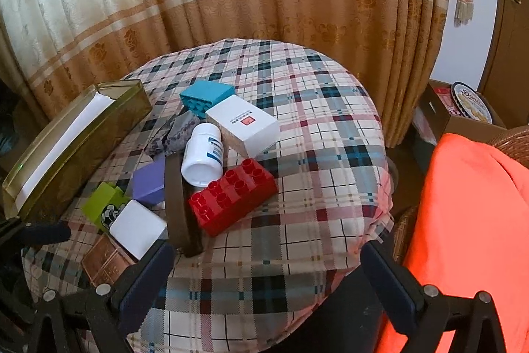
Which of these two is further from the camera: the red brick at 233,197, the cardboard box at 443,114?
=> cardboard box
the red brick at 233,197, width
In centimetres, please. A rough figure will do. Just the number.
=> 4
